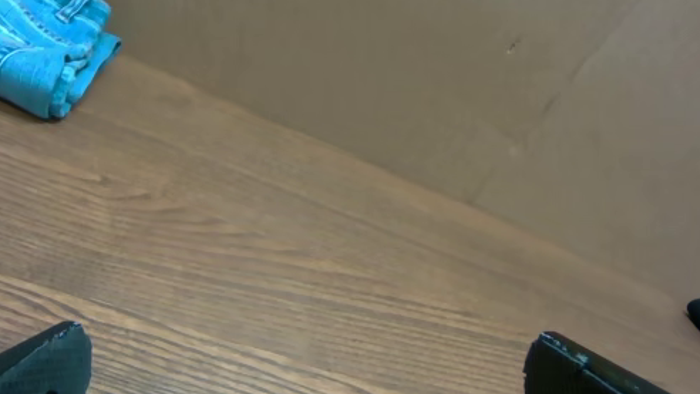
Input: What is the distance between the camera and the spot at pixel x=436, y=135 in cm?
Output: 64.3 cm
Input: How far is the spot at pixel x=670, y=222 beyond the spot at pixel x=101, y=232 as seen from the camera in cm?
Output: 45.7 cm
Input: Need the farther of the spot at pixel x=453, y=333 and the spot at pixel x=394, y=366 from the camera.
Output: the spot at pixel x=453, y=333
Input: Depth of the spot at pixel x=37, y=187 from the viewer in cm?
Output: 31.1 cm
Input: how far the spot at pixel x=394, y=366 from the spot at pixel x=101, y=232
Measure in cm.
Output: 23.6 cm
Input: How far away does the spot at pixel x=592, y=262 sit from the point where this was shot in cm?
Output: 78.2 cm
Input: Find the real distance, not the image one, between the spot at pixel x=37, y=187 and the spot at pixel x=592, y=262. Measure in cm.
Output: 78.2 cm
